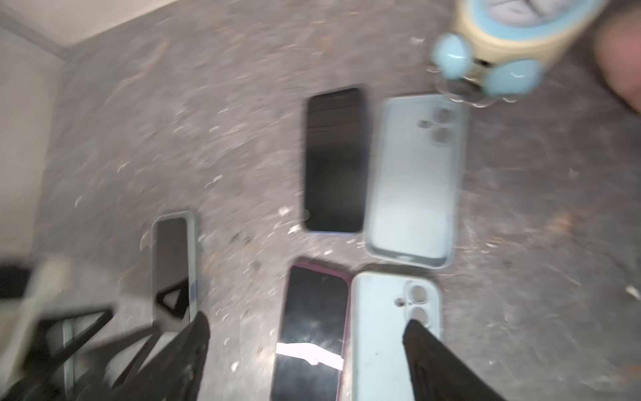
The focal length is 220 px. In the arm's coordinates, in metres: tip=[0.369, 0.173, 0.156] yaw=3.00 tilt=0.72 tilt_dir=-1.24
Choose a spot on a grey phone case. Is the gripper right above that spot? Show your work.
Grey phone case: pixel (417, 159)
Going straight down, the gripper lands at: (356, 277)
Offset right in the picture ≈ 0.063 m
Offset up in the picture ≈ 0.108 m
Picture right, in the arm's axes = (cos(yaw), sin(yaw)) = (cos(3.00), sin(3.00)) = (-0.990, 0.141)
Picture up, in the arm's axes = (-sin(yaw), cos(yaw)) = (-0.141, -0.990)
Move = offset right * picture right + offset up * picture up = 0.063 * (-0.990, 0.141) + 0.108 * (-0.141, -0.990) = (-0.078, -0.098) m
Goal = tip + move = (0.369, 0.173) + (-0.078, -0.098) = (0.291, 0.075) m
Length of the move = sqrt((-0.078)^2 + (-0.098)^2) = 0.125 m
Lined up (within 0.02 m)? 0.125 >= 0.02, so no
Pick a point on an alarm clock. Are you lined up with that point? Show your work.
Alarm clock: pixel (508, 39)
Going straight down, the gripper lands at: (356, 277)
Offset right in the picture ≈ 0.122 m
Offset up in the picture ≈ 0.167 m
Picture right, in the arm's axes = (cos(yaw), sin(yaw)) = (cos(3.00), sin(3.00)) = (-0.990, 0.141)
Picture up, in the arm's axes = (-sin(yaw), cos(yaw)) = (-0.141, -0.990)
Move = offset right * picture right + offset up * picture up = 0.122 * (-0.990, 0.141) + 0.167 * (-0.141, -0.990) = (-0.144, -0.148) m
Goal = tip + move = (0.369, 0.173) + (-0.144, -0.148) = (0.225, 0.025) m
Length of the move = sqrt((-0.144)^2 + (-0.148)^2) = 0.206 m
Lined up (within 0.02 m)? 0.206 >= 0.02, so no
